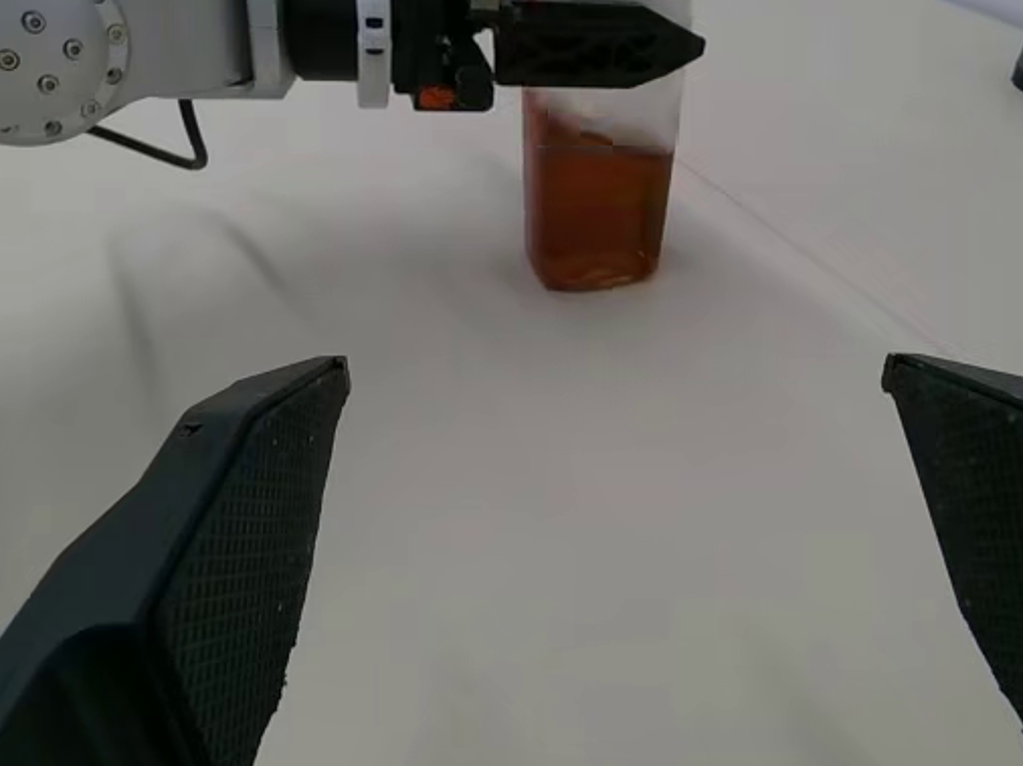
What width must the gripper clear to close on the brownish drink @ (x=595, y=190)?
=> 58 mm
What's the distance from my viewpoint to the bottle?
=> 301 mm
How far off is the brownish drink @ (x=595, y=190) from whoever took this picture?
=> 316 mm
